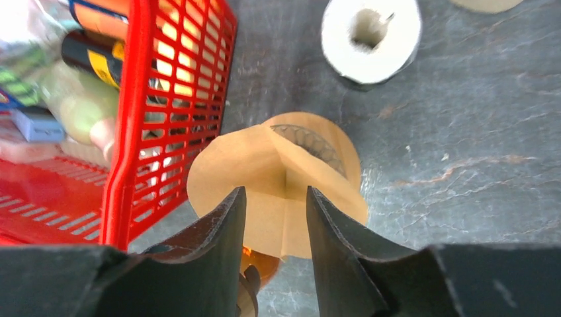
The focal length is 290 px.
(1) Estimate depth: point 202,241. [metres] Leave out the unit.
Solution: 0.079
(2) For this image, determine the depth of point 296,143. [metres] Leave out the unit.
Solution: 0.222
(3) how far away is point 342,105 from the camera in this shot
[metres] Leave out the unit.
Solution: 0.396
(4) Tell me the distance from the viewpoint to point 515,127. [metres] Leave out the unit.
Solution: 0.350
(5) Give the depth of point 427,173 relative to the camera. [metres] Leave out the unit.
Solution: 0.379
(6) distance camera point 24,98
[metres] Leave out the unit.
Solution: 0.398
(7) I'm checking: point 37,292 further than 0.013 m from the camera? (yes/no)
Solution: yes
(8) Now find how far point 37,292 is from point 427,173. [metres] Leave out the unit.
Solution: 0.414
